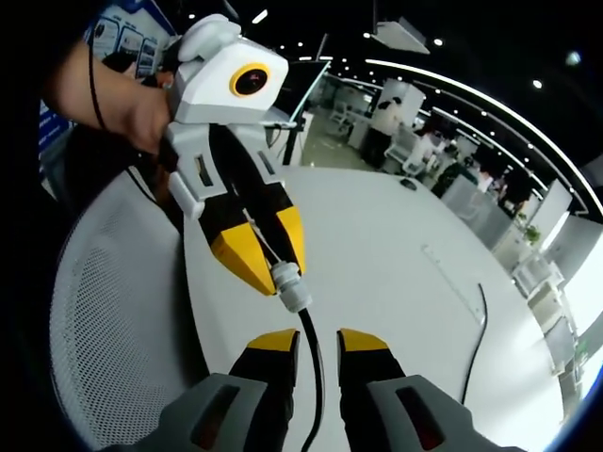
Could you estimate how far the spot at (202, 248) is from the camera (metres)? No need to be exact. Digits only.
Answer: 0.32
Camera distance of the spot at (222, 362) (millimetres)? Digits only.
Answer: 197
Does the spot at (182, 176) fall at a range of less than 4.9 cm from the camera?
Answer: Nope.
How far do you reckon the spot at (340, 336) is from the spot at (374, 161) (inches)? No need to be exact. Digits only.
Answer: 140
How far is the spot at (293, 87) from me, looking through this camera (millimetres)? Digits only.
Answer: 527
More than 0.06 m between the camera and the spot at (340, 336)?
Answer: Yep.
